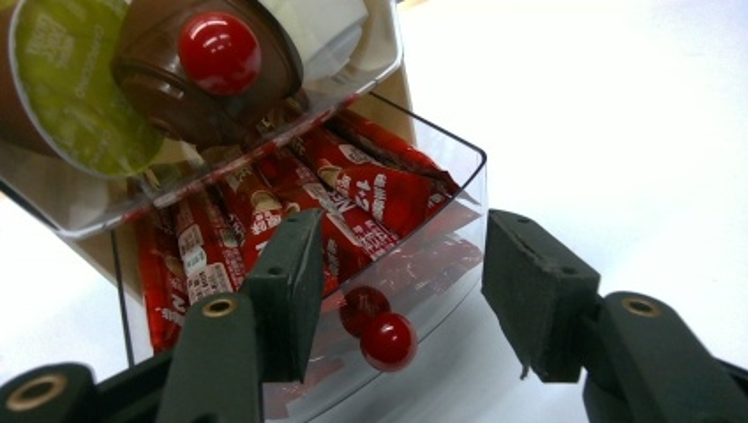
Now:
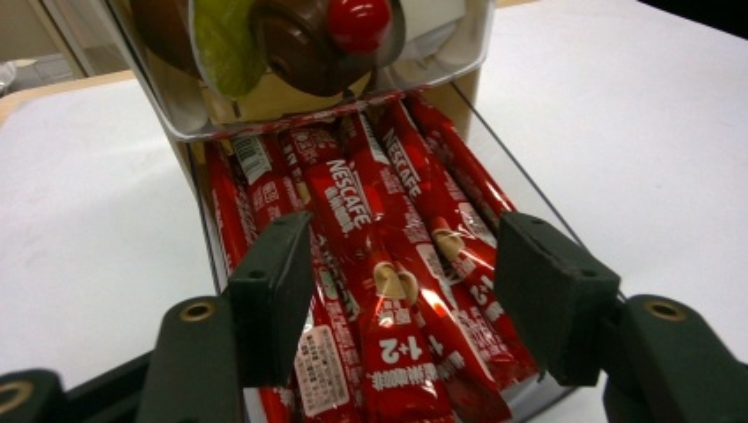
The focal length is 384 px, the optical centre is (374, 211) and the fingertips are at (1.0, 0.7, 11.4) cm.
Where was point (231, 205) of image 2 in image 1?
[158, 279]
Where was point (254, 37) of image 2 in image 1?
[130, 101]
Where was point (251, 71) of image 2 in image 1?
[143, 138]
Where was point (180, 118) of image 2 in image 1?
[76, 214]
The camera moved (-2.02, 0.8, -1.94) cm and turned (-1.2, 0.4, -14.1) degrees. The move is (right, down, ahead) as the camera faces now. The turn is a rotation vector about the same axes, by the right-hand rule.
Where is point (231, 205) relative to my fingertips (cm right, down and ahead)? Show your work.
Same point in image 1: (158, 279)
Lens distortion: small
With the camera's turn undone = (158, 279) rotated by (1.2, -0.4, 14.1) degrees = (146, 216)
Parallax in x = 146 - 231 = -85 px
Pixels from centre = 146 - 374 = -228 px
Depth = (focal length · move right - pixels from centre · move ahead) / parallax = (384 · (-2.02) - (-228) · (-1.94)) / (-85) = (-775.68 - 442.32) / (-85) = -1218 / (-85) = 14.3 cm
Right of the camera = (x - centre x) · depth / focal length = (231 - 374) · 14.3 / 384 = -5.3 cm
Down from the camera = (y - centre y) · depth / focal length = (205 - 211) · 14.3 / 384 = -0.2 cm
From the fingertips = (right, down, depth) - fingertips = (-5.3, -0.2, 14.3) - (1.0, 0.7, 11.4) = (-6.3, -0.9, 2.9) cm
Is that point where the fingertips would close? no
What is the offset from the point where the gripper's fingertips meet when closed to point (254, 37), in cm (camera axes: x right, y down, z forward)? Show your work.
Same point in image 1: (130, 101)
Lens distortion: small
With the camera's turn undone = (130, 101) rotated by (1.2, -0.4, 14.1) degrees = (160, 35)
Parallax in x = 160 - 254 = -94 px
Pixels from centre = 160 - 374 = -214 px
Depth = (focal length · move right - pixels from centre · move ahead) / parallax = (384 · (-2.02) - (-214) · (-1.94)) / (-94) = (-775.68 - 415.16) / (-94) = -1190.84 / (-94) = 12.7 cm
Right of the camera = (x - centre x) · depth / focal length = (254 - 374) · 12.7 / 384 = -4.0 cm
Down from the camera = (y - centre y) · depth / focal length = (37 - 211) · 12.7 / 384 = -5.8 cm
From the fingertips = (right, down, depth) - fingertips = (-4.0, -5.8, 12.7) - (1.0, 0.7, 11.4) = (-5.0, -6.5, 1.3) cm
Is that point where the fingertips would close? no
